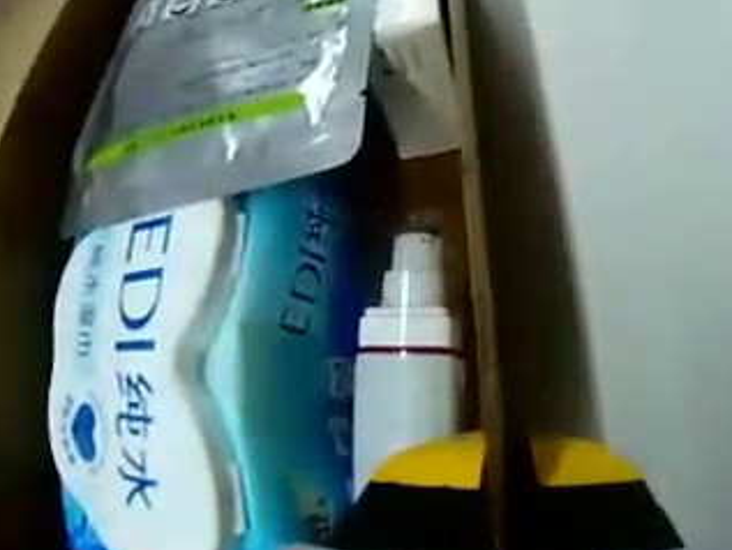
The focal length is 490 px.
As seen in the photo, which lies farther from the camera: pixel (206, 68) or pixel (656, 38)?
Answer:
pixel (656, 38)
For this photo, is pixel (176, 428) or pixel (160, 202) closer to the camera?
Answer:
pixel (176, 428)
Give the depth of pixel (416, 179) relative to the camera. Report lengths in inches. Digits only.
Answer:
6.6
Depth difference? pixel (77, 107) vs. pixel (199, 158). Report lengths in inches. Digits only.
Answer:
1.4
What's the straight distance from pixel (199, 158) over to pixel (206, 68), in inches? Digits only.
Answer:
1.4
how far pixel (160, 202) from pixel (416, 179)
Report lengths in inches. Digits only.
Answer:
3.5
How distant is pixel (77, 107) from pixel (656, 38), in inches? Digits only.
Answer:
10.0
